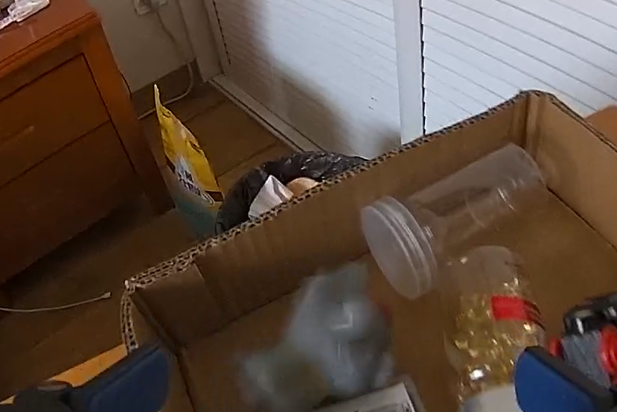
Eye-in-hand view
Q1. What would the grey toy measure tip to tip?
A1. approx. 0.068 m

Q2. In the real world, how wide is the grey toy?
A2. approx. 0.047 m

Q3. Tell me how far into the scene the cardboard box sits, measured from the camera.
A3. approx. 0.289 m

